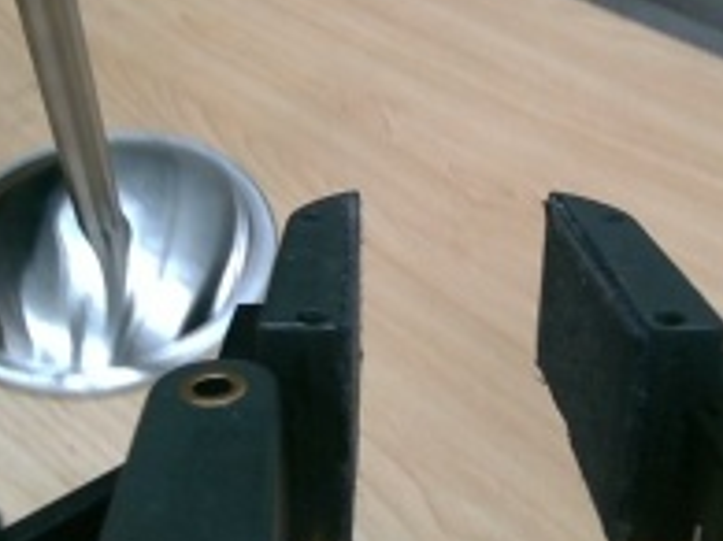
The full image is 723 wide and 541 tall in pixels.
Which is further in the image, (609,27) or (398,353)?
(609,27)

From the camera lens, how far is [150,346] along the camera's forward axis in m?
0.32

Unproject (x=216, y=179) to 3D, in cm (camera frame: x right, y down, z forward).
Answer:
(-6.8, -4.3, 38.1)

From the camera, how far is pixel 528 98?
1.445ft

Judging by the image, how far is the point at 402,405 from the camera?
31.8 cm

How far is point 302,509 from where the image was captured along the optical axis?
0.08 m

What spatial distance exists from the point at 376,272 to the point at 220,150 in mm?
108

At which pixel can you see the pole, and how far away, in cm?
(46, 24), 25.9 cm

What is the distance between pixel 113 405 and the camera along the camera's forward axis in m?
0.31

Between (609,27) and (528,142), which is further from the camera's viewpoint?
(609,27)

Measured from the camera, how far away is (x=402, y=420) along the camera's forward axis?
0.31 metres

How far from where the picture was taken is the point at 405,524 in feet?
0.95

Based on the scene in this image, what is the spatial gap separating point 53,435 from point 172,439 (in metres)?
0.26

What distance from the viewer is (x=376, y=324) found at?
13.42 inches

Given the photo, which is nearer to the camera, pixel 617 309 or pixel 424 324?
pixel 617 309

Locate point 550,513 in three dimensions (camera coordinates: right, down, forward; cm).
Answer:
(6.8, 8.7, 29.4)

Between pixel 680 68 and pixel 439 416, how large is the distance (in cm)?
28.2

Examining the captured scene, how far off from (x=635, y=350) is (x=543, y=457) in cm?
24.7
